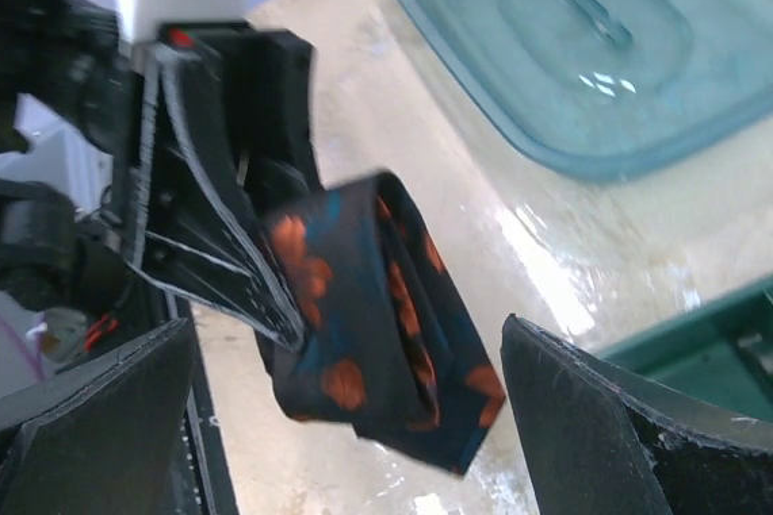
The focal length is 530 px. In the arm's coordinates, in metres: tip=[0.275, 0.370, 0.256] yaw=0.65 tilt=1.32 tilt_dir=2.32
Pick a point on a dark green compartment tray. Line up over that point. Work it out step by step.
Dark green compartment tray: pixel (711, 353)
Spot straight below the gripper: (401, 369)
Gap right in the picture ≈ 0.140 m
Gap up in the picture ≈ 0.034 m
Picture right, in the arm's axes = (cos(yaw), sin(yaw)) = (cos(0.65), sin(0.65)) = (0.796, 0.605)
Picture up, in the arm's axes = (-sin(yaw), cos(yaw)) = (-0.605, 0.796)
Move = gap right × picture right + gap up × picture up = 0.140 × (0.796, 0.605) + 0.034 × (-0.605, 0.796) = (0.091, 0.112) m
Goal = tip + move = (0.275, 0.370) + (0.091, 0.112) = (0.366, 0.482) m
Distance to move = √(0.091² + 0.112²) = 0.144 m
Lined up before the move (within 0.02 m)? 0.144 ≥ 0.02, so no
